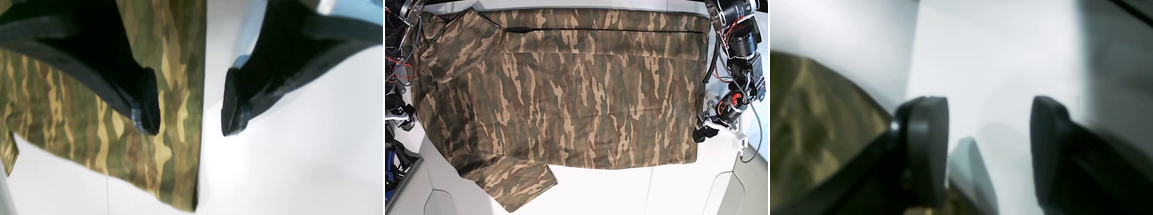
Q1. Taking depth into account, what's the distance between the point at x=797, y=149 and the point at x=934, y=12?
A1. Best guess: 12 cm.

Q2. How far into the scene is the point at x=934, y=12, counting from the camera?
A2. 16 cm or so.

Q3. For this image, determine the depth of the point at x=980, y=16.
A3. It's about 14 cm away.

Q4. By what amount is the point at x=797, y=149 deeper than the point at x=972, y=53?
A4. 3 cm.

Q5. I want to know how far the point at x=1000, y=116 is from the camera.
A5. Close to 12 cm.

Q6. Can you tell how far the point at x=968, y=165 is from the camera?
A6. Its depth is about 13 cm.

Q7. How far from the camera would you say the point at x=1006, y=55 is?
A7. Roughly 13 cm.

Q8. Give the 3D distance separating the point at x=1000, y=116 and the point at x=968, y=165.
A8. Looks like 3 cm.

